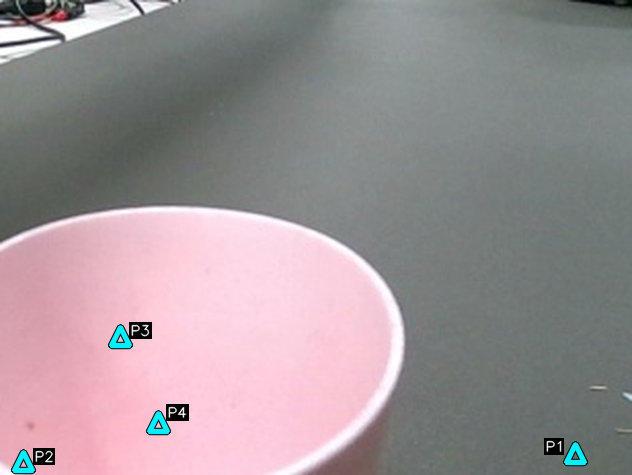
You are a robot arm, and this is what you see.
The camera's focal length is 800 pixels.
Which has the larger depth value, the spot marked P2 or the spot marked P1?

the spot marked P1

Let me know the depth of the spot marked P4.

about 15.4cm

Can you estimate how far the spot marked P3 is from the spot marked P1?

about 13.9cm

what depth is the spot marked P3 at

about 14.5cm

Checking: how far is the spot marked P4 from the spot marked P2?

about 3.0cm

